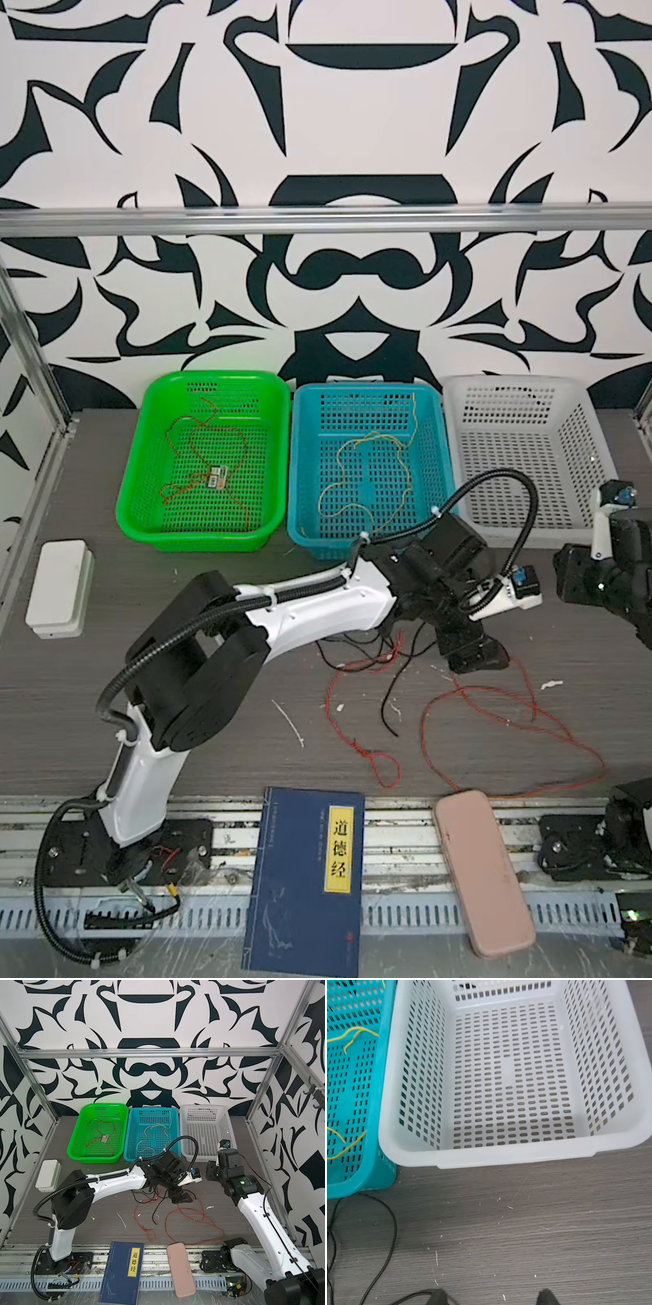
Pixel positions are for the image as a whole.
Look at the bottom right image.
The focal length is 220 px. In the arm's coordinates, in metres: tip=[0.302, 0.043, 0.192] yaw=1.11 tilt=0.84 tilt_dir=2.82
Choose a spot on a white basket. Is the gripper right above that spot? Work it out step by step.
White basket: pixel (516, 1158)
Where the gripper would land: (521, 1277)
Error right in the image ≈ 0.005 m (measured parallel to the ground, though from here the point appears left of the landing spot)
Error up in the image ≈ 0.093 m
Image right, in the arm's axes = (cos(yaw), sin(yaw)) = (cos(1.11), sin(1.11)) = (0.445, 0.896)
Image up, in the arm's axes = (-sin(yaw), cos(yaw)) = (-0.896, 0.445)
Move = error right * image right + error up * image up = 0.005 * (0.445, 0.896) + 0.093 * (-0.896, 0.445) = (-0.081, 0.046) m
New position = tip + move = (0.302, 0.043) + (-0.081, 0.046) = (0.221, 0.089) m
Distance to move = sqrt((-0.081)^2 + 0.046^2) = 0.093 m
Lined up (within 0.02 m)? 0.093 >= 0.02, so no
